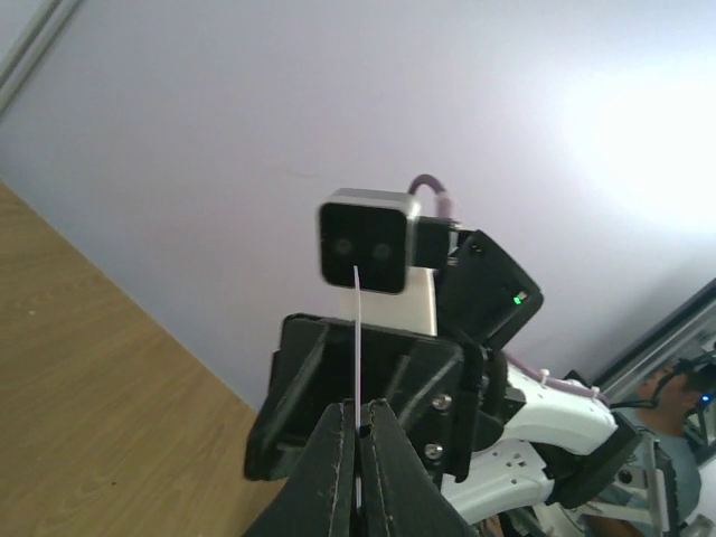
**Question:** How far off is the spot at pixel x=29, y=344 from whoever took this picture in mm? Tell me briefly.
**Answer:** It's roughly 481 mm from the lens.

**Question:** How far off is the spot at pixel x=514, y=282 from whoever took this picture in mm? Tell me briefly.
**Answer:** It's roughly 260 mm from the lens.

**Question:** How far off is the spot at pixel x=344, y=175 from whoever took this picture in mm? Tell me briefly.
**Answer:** It's roughly 666 mm from the lens.

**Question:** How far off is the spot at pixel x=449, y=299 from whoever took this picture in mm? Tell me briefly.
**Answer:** It's roughly 271 mm from the lens.

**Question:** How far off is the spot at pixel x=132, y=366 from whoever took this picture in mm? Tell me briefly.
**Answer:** It's roughly 573 mm from the lens.

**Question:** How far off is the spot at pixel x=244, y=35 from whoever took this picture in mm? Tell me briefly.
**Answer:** It's roughly 641 mm from the lens.

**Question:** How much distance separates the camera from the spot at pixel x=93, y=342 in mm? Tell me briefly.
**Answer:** Looks like 552 mm.

